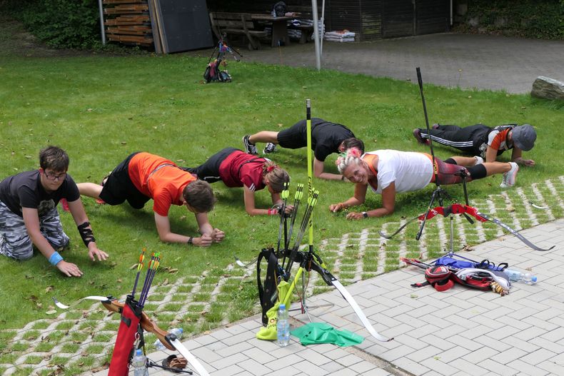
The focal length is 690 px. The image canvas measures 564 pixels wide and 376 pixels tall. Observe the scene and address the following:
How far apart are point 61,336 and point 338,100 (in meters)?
8.88

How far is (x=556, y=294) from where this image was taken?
5.76 m

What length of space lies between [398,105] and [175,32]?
9.54 metres

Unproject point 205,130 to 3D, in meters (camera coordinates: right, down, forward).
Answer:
(-1.25, -0.94, 11.19)

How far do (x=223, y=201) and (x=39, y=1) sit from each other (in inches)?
710

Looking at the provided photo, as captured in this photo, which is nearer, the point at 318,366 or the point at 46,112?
the point at 318,366

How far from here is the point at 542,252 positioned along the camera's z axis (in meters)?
6.66

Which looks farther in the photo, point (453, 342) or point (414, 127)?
point (414, 127)

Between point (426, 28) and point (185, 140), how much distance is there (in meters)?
14.8

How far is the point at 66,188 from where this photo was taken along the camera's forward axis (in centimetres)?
636

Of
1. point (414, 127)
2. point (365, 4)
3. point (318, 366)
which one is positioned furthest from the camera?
point (365, 4)

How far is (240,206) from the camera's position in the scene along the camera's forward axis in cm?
814

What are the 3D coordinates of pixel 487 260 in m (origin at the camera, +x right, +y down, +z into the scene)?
(1.82, 0.65, 6.11)

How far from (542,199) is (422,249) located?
2226mm

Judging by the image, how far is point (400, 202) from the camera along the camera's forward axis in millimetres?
8211

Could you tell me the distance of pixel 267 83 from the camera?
14.8 m

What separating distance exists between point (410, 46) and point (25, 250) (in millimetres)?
16110

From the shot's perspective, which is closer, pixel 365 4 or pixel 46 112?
pixel 46 112

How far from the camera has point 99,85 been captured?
599 inches

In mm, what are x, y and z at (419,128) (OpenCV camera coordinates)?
(2141, -923, 10734)

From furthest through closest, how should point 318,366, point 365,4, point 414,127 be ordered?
point 365,4 > point 414,127 > point 318,366

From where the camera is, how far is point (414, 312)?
18.1ft

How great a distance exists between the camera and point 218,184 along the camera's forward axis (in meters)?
8.89
